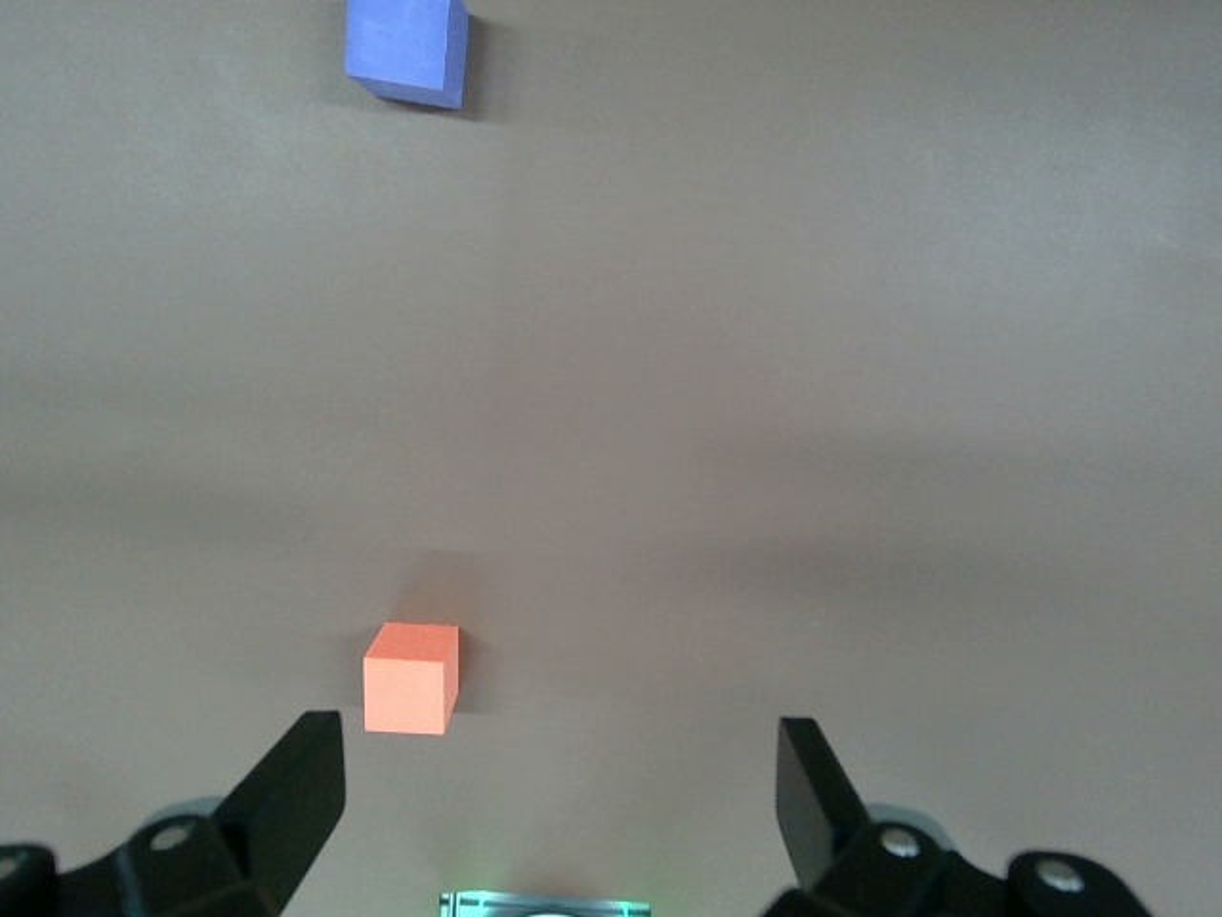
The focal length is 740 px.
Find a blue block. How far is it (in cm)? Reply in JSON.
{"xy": [405, 52], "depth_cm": 43.9}
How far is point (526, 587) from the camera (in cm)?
59.6
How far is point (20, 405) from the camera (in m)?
0.55
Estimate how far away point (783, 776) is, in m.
0.15
